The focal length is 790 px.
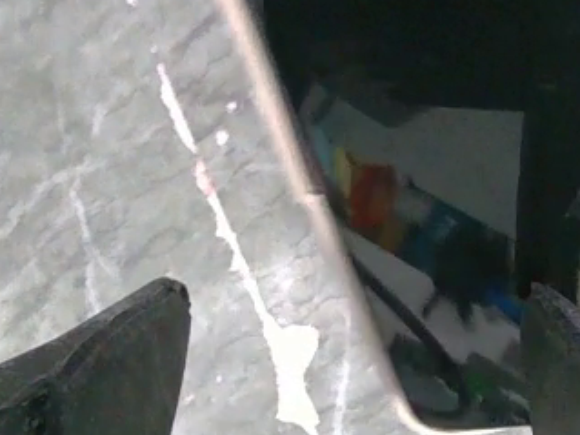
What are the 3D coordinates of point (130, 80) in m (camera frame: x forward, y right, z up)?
(0.211, -0.041, 0.036)

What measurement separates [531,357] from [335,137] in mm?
52

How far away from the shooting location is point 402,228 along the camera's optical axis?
0.443 ft

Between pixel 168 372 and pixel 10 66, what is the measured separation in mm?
101

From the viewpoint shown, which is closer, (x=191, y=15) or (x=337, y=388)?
(x=191, y=15)

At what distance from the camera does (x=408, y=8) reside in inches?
4.16

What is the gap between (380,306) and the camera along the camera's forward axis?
153 millimetres

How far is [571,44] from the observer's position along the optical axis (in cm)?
10.6

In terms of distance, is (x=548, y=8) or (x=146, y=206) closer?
(x=548, y=8)

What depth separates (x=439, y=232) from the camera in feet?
0.44

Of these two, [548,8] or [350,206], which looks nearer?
[548,8]

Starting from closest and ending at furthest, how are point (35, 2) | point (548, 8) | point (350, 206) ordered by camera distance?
point (548, 8) → point (350, 206) → point (35, 2)

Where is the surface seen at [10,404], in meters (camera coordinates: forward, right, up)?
(0.091, -0.031, -0.021)

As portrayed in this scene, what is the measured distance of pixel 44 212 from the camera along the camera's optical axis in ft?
0.68

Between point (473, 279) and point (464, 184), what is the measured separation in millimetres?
23

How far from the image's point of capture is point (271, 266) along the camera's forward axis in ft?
0.75

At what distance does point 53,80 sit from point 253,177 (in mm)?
57

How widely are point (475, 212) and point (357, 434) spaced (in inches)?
5.13

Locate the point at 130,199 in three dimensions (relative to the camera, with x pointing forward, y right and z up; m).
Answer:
(0.214, -0.041, 0.005)

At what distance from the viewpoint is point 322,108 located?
0.12 metres

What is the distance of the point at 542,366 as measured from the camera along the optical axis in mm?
123

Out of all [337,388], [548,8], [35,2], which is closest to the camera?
[548,8]

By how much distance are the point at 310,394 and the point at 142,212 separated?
7.3 centimetres
